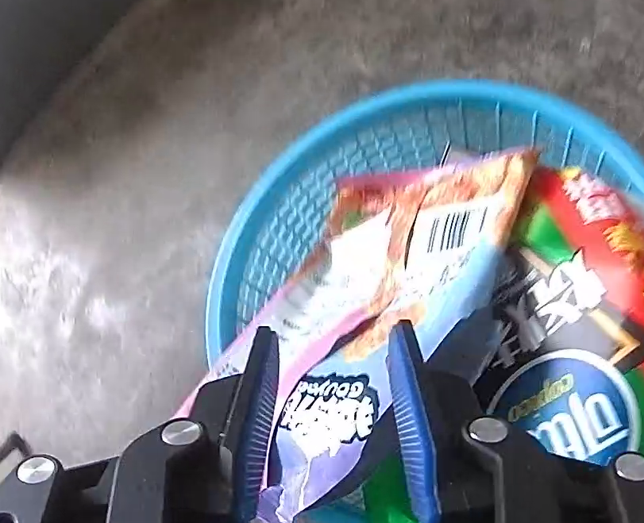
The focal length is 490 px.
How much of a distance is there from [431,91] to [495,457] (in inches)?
9.67

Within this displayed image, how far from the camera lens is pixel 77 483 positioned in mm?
71

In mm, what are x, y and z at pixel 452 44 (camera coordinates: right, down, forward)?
(168, -277, 570)

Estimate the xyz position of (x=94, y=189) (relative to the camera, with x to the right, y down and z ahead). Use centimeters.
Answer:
(-35.6, -10.7, 69.9)

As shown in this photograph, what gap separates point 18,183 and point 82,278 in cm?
34.6

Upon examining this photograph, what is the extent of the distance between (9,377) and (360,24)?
73.8 centimetres

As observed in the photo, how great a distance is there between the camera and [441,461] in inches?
2.98

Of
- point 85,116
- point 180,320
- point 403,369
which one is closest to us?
point 403,369

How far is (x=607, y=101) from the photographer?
461 millimetres

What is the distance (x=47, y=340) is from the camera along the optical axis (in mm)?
609

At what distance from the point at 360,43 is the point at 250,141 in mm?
206

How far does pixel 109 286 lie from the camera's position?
1.976 ft

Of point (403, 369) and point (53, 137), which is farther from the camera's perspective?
point (53, 137)

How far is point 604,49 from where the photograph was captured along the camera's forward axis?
0.488 metres

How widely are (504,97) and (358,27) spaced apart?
458 millimetres

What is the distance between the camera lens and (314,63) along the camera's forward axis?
25.17 inches

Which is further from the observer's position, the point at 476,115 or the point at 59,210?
the point at 59,210

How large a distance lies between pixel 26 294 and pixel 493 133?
2.286ft

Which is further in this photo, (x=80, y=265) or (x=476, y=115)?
(x=80, y=265)

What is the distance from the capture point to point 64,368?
1.898 feet

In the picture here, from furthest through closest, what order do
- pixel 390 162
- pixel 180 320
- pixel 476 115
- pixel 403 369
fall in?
pixel 180 320 → pixel 390 162 → pixel 476 115 → pixel 403 369

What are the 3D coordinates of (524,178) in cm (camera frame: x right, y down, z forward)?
(8.2, -3.3, 18.4)

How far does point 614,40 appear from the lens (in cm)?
48.9
